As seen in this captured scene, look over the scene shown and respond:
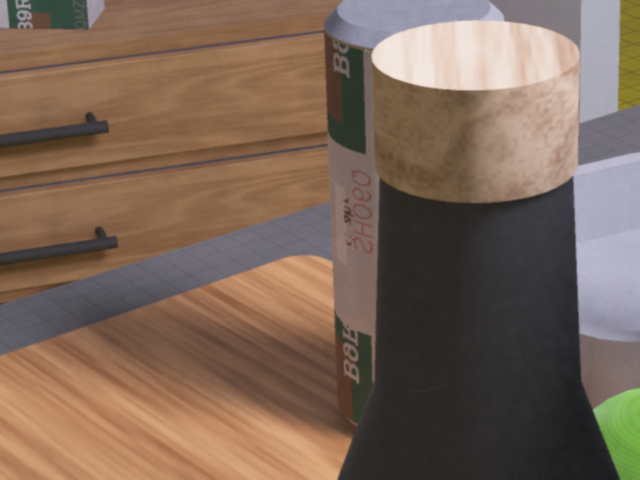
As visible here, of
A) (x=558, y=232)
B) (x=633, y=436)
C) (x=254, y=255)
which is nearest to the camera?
(x=558, y=232)

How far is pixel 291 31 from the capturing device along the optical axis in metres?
1.937

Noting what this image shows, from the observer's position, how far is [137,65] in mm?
1896

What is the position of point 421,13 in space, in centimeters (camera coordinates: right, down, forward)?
(3.0, -6.6, 64.2)

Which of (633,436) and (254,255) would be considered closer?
(633,436)

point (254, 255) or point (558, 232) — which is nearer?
point (558, 232)

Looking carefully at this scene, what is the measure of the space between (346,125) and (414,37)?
31.8 centimetres

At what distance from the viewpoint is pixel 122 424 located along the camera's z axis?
0.700 meters

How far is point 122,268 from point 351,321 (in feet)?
0.528

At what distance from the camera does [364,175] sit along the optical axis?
646 millimetres

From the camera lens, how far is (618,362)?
67.8cm

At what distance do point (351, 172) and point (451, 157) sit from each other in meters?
0.339

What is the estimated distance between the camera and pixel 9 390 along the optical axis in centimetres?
72.4

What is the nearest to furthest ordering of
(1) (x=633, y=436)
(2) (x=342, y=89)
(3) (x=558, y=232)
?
(3) (x=558, y=232), (1) (x=633, y=436), (2) (x=342, y=89)

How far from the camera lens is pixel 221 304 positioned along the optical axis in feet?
2.550

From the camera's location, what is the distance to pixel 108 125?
1.872 meters

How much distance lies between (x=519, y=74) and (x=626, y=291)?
1.529 feet

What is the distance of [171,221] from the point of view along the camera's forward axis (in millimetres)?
1962

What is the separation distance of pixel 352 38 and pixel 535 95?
32.7cm

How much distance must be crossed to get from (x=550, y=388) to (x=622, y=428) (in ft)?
0.711

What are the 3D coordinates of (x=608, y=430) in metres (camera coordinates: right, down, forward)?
(0.071, 0.047, 0.542)

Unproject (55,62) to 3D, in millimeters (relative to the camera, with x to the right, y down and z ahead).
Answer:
(-226, -152, 1886)
